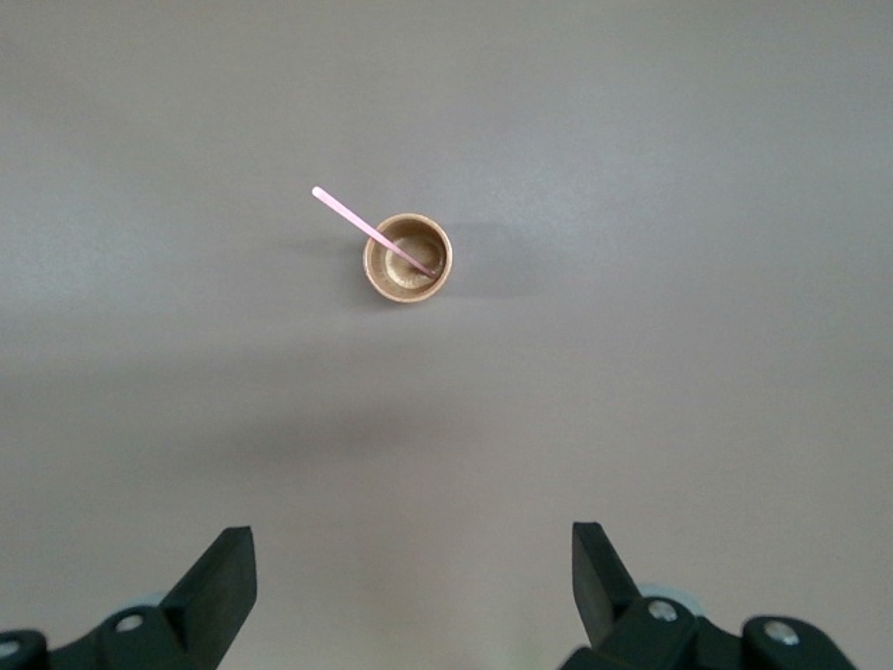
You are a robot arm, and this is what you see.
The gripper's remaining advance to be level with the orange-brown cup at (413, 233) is 403mm.
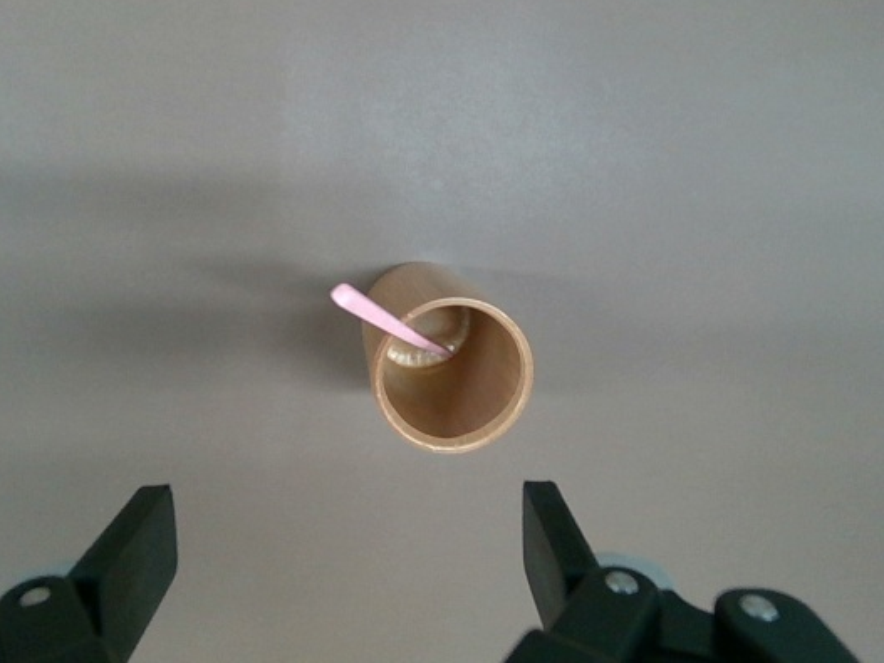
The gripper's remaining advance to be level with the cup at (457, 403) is 206mm.
